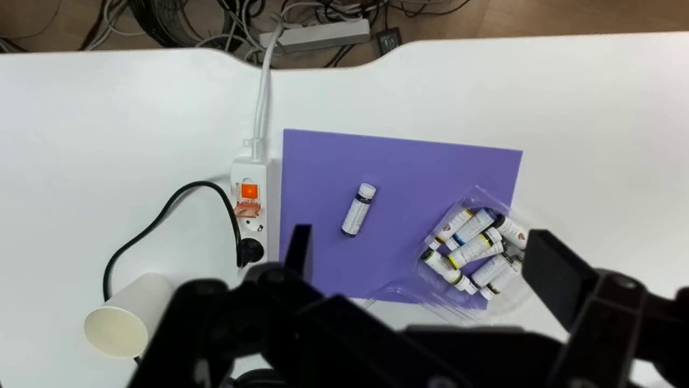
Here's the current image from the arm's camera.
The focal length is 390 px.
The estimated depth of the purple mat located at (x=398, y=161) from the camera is 542 mm.
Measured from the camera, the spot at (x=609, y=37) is 485 mm away.
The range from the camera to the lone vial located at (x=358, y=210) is 544 mm.
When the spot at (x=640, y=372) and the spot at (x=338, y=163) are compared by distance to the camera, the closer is the spot at (x=338, y=163).
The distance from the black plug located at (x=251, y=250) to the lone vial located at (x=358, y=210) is 156 mm.
